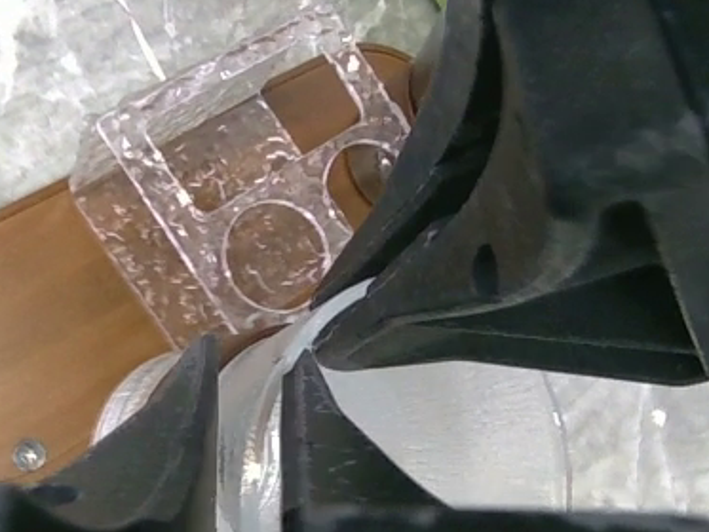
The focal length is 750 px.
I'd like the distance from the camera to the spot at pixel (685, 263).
0.077 meters
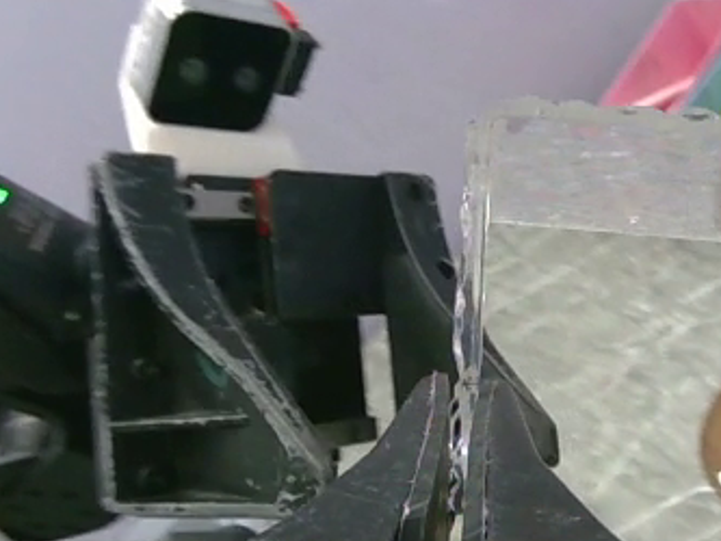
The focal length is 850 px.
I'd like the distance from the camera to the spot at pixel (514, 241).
0.734 meters
